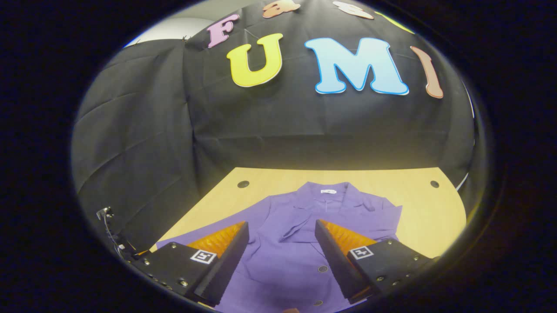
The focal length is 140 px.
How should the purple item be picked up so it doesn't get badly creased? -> Grip it gently by the shoulders or collar and lift it slowly so the fabric hangs smoothly.
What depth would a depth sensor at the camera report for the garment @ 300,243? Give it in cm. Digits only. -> 27.5
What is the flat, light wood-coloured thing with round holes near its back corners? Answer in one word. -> Table
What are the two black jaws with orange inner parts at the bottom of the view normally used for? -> They are used to grip and hold objects by closing on them from both sides.
